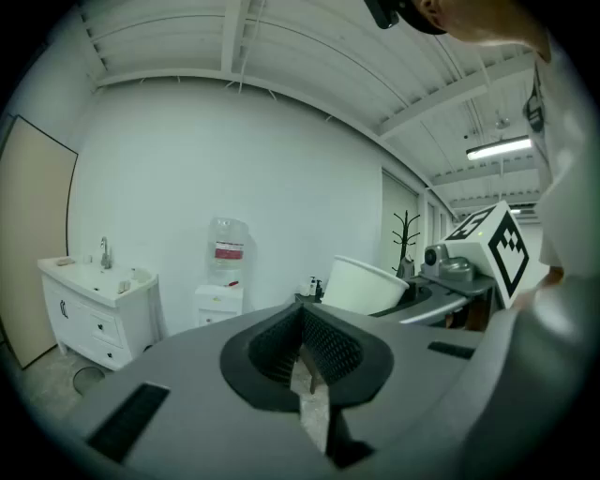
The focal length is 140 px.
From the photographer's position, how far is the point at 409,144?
5.180 feet

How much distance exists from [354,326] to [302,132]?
1.632m

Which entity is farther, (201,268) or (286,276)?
(286,276)

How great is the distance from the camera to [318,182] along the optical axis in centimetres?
130.5

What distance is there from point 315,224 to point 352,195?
0.592 meters

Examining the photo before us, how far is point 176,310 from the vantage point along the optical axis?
82.0cm

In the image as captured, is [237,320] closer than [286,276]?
Yes

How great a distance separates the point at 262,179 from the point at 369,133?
4.870ft

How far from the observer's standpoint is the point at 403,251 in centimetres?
139.3

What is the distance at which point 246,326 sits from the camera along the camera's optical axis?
0.071 m

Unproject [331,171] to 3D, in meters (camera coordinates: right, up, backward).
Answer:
(0.318, 0.702, -1.368)

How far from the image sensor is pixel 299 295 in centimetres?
120.4

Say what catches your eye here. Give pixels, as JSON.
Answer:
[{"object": "cup", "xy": [366, 285]}]

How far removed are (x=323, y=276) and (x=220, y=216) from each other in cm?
104.0

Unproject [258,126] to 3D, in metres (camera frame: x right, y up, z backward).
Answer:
(-0.390, 1.038, -1.071)

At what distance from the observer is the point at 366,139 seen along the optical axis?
5.316 feet

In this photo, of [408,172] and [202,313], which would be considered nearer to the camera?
[202,313]

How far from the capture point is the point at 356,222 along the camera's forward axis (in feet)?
4.892
